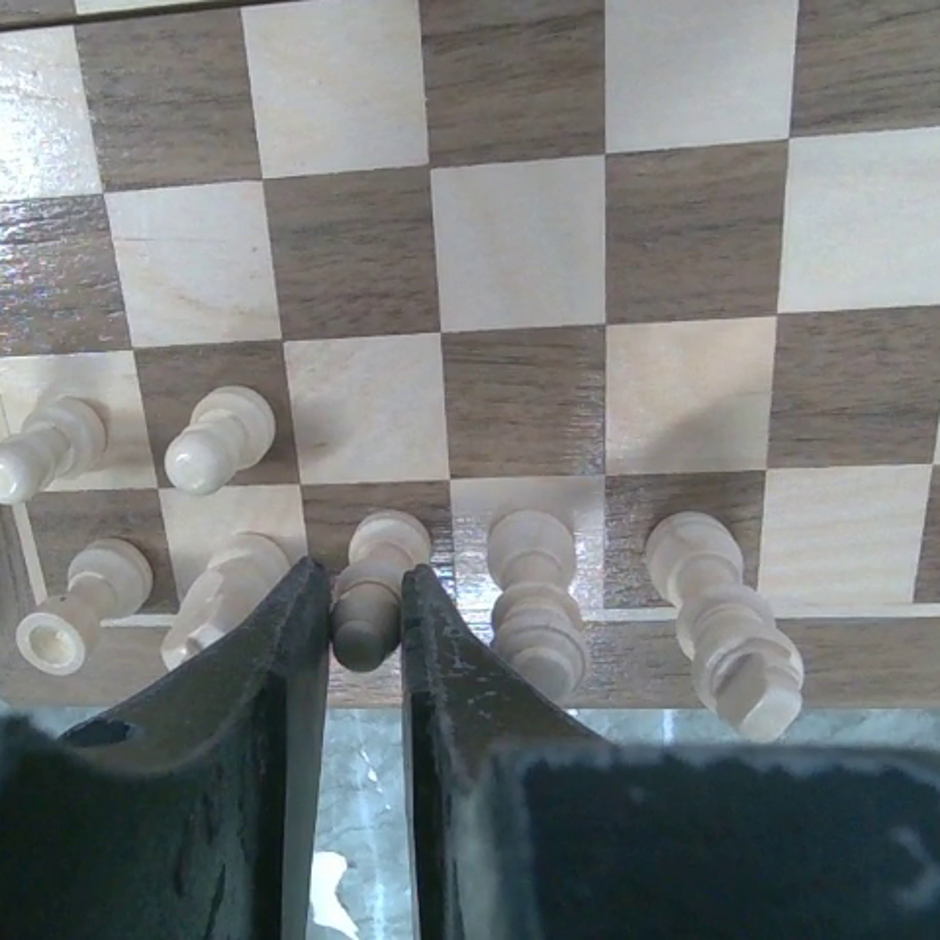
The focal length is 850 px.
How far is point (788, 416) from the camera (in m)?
0.16
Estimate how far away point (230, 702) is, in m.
0.08
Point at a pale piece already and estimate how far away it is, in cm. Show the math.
Location: (749, 664)
Edges: (683, 650), (765, 603)
Apparent size = √((765 - 683)² + (650 - 603)²) = 95 px
True size ≈ 1.5 cm
Distance = focal length × true size / apparent size = 850 × 1.5 / 95 = 13.4 cm
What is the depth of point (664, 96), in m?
0.14
